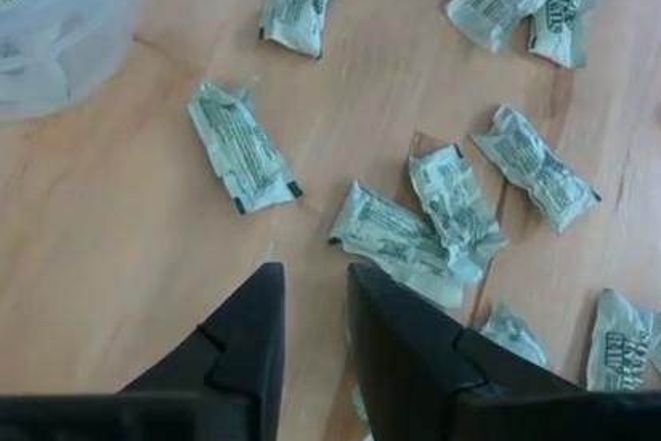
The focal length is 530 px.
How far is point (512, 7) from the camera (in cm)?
22.7
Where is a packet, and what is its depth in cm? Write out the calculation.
Location: (514, 148)
Edge pixels: (492, 123), (579, 216)
Apparent span = sqrt((579 - 492)^2 + (216 - 123)^2) = 127 px
Physical span: about 5.1 cm
Distance = focal length * physical span / apparent span = 530 * 5.1 / 127 = 21.3 cm
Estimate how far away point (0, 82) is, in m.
0.157
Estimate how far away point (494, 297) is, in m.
0.207
